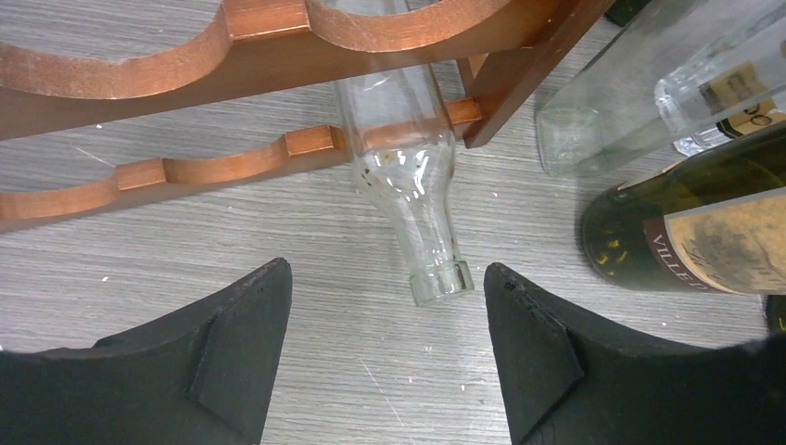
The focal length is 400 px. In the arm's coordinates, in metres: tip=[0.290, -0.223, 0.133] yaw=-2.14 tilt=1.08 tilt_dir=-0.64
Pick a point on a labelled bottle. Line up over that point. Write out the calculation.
Labelled bottle: at (399, 136)
Where the gripper would land: (367, 288)
Offset right in the picture ≈ 0.010 m
Offset up in the picture ≈ 0.069 m
Picture right, in the arm's axes = (cos(yaw), sin(yaw)) = (cos(-2.14), sin(-2.14)) = (-0.539, -0.842)
Picture up, in the arm's axes = (-sin(yaw), cos(yaw)) = (0.842, -0.539)
Move = offset right * picture right + offset up * picture up = 0.010 * (-0.539, -0.842) + 0.069 * (0.842, -0.539) = (0.053, -0.046) m
Goal = tip + move = (0.290, -0.223) + (0.053, -0.046) = (0.343, -0.269) m
Length of the move = sqrt(0.053^2 + (-0.046)^2) = 0.070 m
Already lined up (within 0.02 m)? 0.070 >= 0.02, so no
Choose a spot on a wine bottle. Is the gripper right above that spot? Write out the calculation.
Wine bottle: at (683, 229)
Where the gripper would land: (367, 288)
Offset right in the picture ≈ 0.141 m
Offset up in the picture ≈ 0.023 m
Picture right, in the arm's axes = (cos(yaw), sin(yaw)) = (cos(-2.14), sin(-2.14)) = (-0.539, -0.842)
Picture up, in the arm's axes = (-sin(yaw), cos(yaw)) = (0.842, -0.539)
Move = offset right * picture right + offset up * picture up = 0.141 * (-0.539, -0.842) + 0.023 * (0.842, -0.539) = (-0.057, -0.131) m
Goal = tip + move = (0.290, -0.223) + (-0.057, -0.131) = (0.233, -0.354) m
Length of the move = sqrt((-0.057)^2 + (-0.131)^2) = 0.143 m
Lined up (within 0.02 m)? 0.143 >= 0.02, so no
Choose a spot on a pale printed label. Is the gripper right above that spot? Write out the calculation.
Pale printed label: at (718, 241)
Where the gripper would land: (367, 288)
Offset right in the picture ≈ 0.143 m
Offset up in the picture ≈ 0.014 m
Picture right, in the arm's axes = (cos(yaw), sin(yaw)) = (cos(-2.14), sin(-2.14)) = (-0.539, -0.842)
Picture up, in the arm's axes = (-sin(yaw), cos(yaw)) = (0.842, -0.539)
Move = offset right * picture right + offset up * picture up = 0.143 * (-0.539, -0.842) + 0.014 * (0.842, -0.539) = (-0.065, -0.128) m
Goal = tip + move = (0.290, -0.223) + (-0.065, -0.128) = (0.225, -0.351) m
Length of the move = sqrt((-0.065)^2 + (-0.128)^2) = 0.144 m
Lined up (within 0.02 m)? 0.144 >= 0.02, so no
